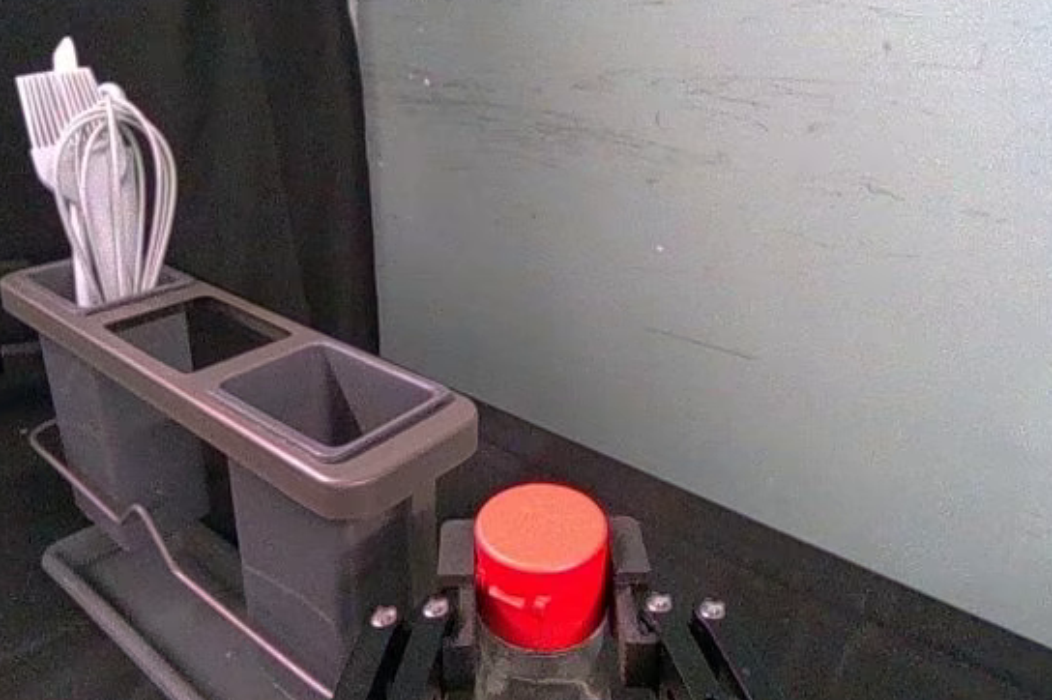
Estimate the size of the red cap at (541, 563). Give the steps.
Real size: about 2.9 cm
Edge pixels: (541, 484), (541, 650)
Size in pixels = 650 - 484 = 166 px
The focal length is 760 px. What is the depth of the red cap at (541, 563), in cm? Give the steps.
Depth = focal length * real size / size in pixels = 760 * 2.9 / 166 = 13.3 cm
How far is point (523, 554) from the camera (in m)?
0.14
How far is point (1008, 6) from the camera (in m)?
0.54
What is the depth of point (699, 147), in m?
0.72
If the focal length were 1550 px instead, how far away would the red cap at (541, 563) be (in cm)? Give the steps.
Depth = focal length * real size / size in pixels = 1550 * 2.9 / 166 = 27.1 cm
